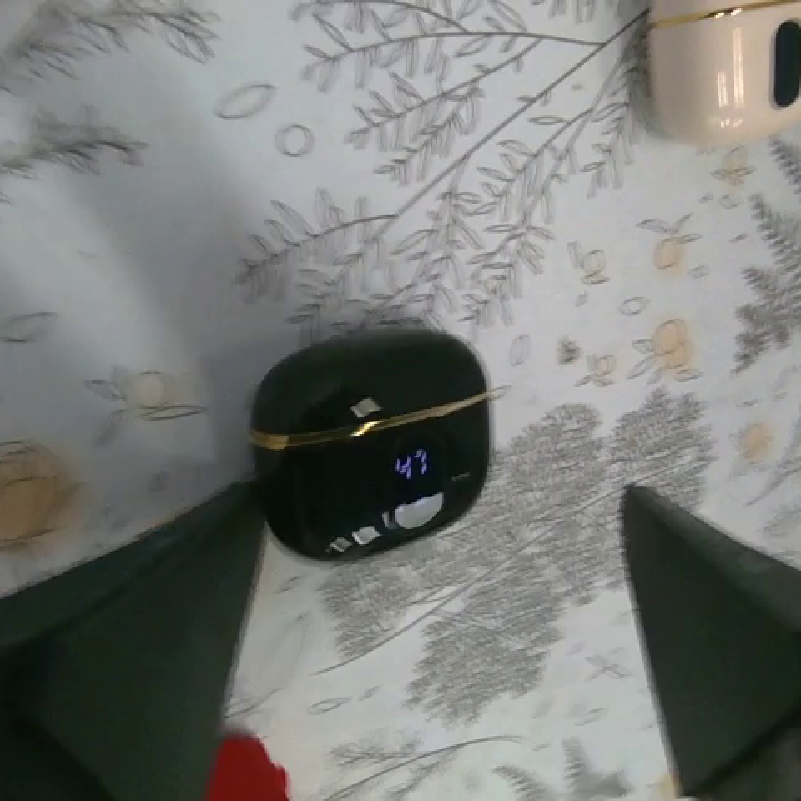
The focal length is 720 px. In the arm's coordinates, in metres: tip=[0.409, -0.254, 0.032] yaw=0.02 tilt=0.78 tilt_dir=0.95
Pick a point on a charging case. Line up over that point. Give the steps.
Charging case: at (741, 54)
Going straight down, the gripper lands at: (436, 498)
Error right in the picture ≈ 0.077 m
Error up in the picture ≈ 0.091 m
Picture right, in the arm's axes = (cos(yaw), sin(yaw)) = (cos(0.02), sin(0.02)) = (1.000, 0.020)
Picture up, in the arm's axes = (-sin(yaw), cos(yaw)) = (-0.020, 1.000)
Move = error right × picture right + error up × picture up = 0.077 × (1.000, 0.020) + 0.091 × (-0.020, 1.000) = (0.075, 0.093) m
Target = tip + move = (0.409, -0.254) + (0.075, 0.093) = (0.484, -0.161) m
Length of the move = √(0.075² + 0.093²) = 0.119 m
Already lined up (within 0.02 m)? 0.119 ≥ 0.02, so no
